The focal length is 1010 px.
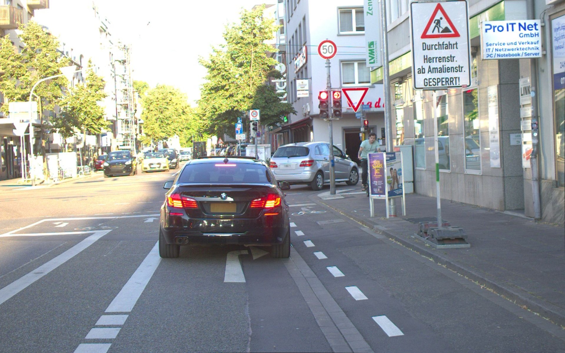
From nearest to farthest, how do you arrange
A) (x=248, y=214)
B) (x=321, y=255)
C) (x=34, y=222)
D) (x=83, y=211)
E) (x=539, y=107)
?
(x=248, y=214), (x=321, y=255), (x=539, y=107), (x=34, y=222), (x=83, y=211)

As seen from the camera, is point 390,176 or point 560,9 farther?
point 390,176

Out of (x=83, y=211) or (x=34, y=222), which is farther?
(x=83, y=211)

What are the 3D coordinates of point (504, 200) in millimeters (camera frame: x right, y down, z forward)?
(4295, 524, 19366)

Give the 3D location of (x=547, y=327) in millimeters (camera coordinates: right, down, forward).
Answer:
(2143, 1236, 8098)

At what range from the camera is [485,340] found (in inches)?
312

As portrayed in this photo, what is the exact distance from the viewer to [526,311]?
8965 mm

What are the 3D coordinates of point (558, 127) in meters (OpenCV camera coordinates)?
(4.44, -0.72, 16.08)

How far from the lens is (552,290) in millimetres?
9613

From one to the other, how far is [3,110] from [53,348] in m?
58.6

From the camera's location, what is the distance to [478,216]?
18.9 m

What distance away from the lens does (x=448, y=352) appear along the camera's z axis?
298 inches

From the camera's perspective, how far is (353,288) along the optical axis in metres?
11.2

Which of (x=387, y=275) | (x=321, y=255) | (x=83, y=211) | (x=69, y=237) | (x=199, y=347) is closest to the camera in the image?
(x=199, y=347)

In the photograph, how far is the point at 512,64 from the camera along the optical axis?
18836 millimetres

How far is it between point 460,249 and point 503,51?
4.13 metres

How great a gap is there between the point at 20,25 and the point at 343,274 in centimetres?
5795

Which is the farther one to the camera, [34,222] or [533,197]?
[34,222]

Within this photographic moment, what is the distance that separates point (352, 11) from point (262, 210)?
47.4 meters

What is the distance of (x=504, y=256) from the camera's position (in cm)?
1259

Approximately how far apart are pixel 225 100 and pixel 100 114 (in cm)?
1753

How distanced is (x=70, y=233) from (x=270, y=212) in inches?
284

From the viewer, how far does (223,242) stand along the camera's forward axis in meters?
13.5
